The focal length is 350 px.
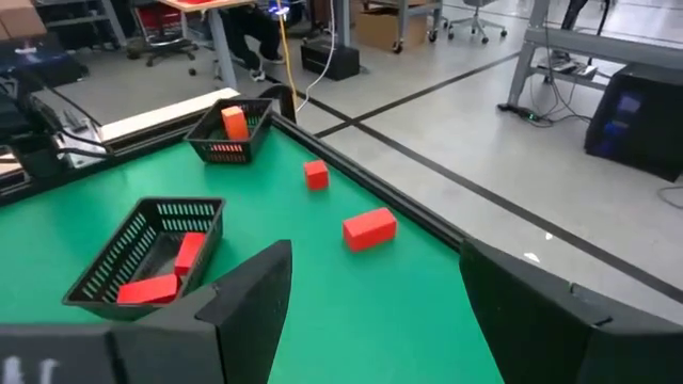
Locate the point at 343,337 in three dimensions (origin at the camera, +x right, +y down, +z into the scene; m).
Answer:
(0.000, 0.141, 0.337)

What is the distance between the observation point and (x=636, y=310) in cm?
6.2

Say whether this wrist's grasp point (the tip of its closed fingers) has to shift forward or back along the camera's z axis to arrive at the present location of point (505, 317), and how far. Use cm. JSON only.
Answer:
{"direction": "back", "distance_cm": 2.8}

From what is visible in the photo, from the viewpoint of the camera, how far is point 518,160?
2054mm

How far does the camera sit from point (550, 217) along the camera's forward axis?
5.486ft

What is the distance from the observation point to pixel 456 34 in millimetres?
4039

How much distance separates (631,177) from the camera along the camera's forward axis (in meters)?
1.901

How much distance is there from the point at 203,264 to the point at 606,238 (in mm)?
1801

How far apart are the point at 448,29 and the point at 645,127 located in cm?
262.5

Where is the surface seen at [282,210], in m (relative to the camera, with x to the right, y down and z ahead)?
(-0.086, 0.024, 0.485)

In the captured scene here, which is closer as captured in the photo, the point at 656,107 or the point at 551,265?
the point at 551,265

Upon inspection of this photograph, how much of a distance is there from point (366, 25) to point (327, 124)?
182.5 cm

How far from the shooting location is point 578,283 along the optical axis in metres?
1.371

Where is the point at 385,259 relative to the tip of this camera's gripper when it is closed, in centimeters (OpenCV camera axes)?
(4.0, 6.0, 30.2)

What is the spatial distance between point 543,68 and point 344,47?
1.622 m

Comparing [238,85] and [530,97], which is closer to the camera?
[530,97]

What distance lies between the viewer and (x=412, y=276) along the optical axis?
1.282 feet

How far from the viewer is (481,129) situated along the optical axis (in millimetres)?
2341

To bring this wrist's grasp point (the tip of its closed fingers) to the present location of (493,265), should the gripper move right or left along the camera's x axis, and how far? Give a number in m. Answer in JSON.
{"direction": "right", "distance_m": 0.027}

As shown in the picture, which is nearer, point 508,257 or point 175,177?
point 508,257

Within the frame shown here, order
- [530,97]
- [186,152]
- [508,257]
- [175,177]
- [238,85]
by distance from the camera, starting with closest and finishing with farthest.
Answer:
1. [508,257]
2. [175,177]
3. [186,152]
4. [530,97]
5. [238,85]

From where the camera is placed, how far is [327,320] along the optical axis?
1.154 feet

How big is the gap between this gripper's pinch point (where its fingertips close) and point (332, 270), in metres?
0.302

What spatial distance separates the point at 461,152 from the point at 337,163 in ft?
5.743

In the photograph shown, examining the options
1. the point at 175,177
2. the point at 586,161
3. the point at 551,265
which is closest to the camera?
the point at 175,177

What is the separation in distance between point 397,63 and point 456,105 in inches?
39.50

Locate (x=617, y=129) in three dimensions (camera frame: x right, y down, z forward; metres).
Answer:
(1.589, -0.371, 1.979)
